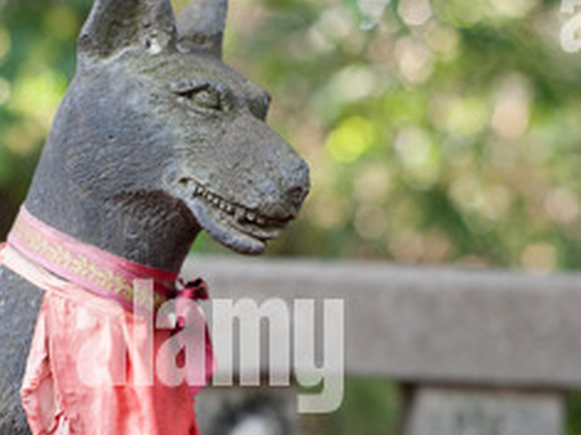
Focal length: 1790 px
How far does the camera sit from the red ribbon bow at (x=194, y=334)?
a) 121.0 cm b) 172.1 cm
a
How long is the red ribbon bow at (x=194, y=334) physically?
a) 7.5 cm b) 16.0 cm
a
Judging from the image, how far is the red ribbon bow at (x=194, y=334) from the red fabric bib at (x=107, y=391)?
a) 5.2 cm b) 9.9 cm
b
